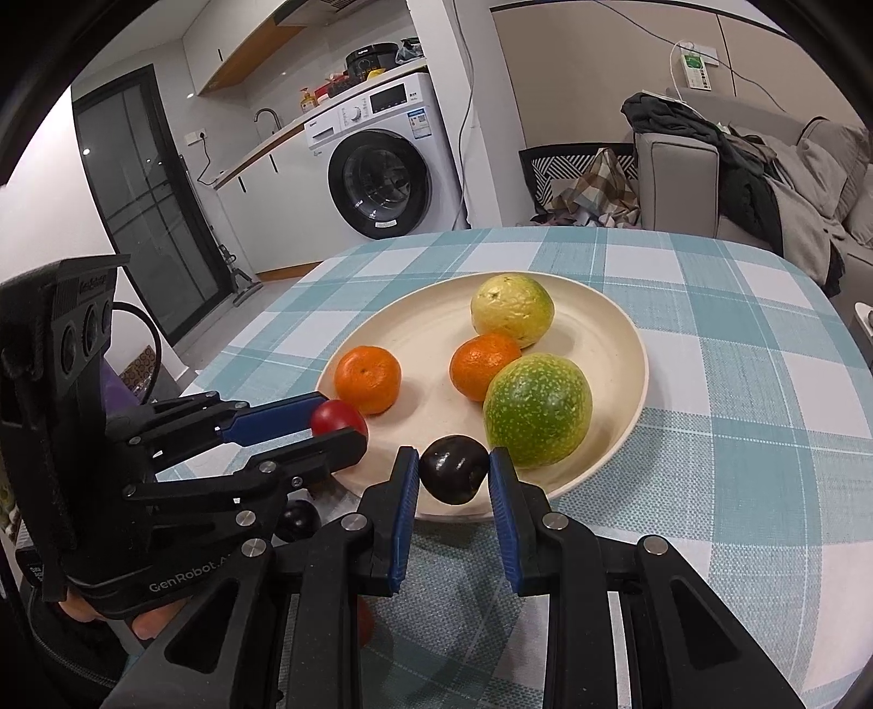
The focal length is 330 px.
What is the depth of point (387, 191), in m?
1.352
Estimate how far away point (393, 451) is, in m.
0.179
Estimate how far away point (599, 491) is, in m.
0.139
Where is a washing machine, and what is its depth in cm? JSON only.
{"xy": [382, 164], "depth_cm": 127.2}
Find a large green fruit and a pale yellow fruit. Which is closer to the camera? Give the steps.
Large green fruit: pixel (538, 409), depth ≈ 12.8 cm
Pale yellow fruit: pixel (512, 310), depth ≈ 18.8 cm
Depths: 12.8 < 18.8
Closer: large green fruit
